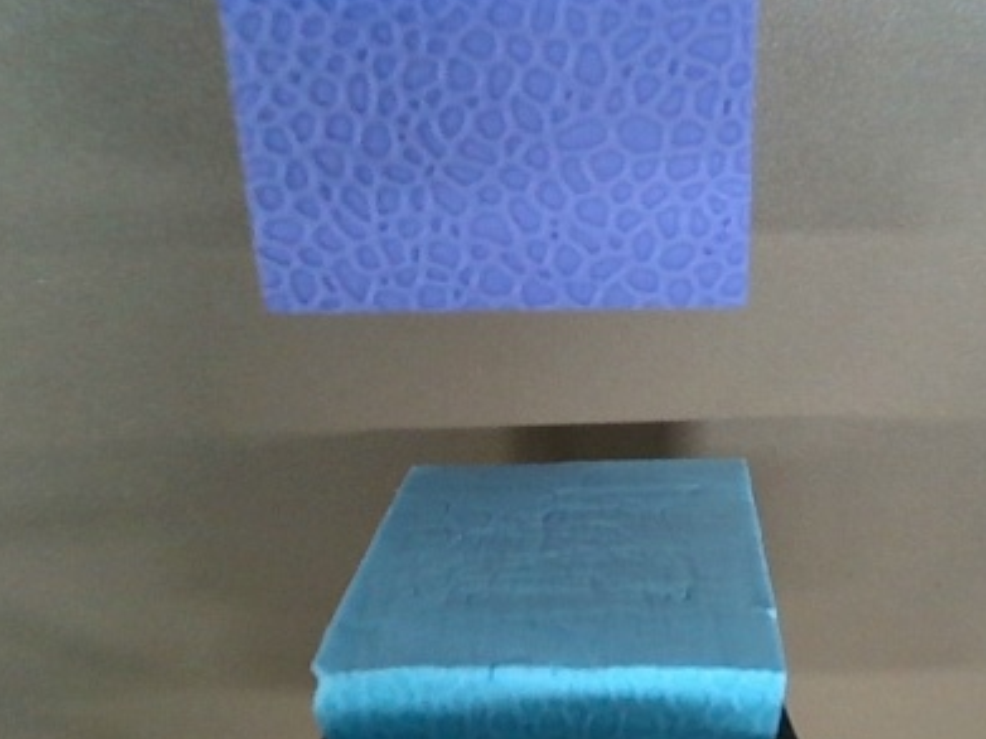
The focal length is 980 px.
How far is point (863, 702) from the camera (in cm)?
22.6
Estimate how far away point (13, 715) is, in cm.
22.0
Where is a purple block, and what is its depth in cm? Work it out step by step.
Location: (477, 31)
Opposite edges: (223, 36), (755, 36)
Apparent span = 755 − 223 = 532 px
Real span ≈ 5.8 cm
Distance = focal length × real span ÷ apparent span = 980 × 5.8 ÷ 532 = 10.7 cm
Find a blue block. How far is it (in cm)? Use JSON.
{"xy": [553, 725], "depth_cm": 12.1}
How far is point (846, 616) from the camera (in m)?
0.217
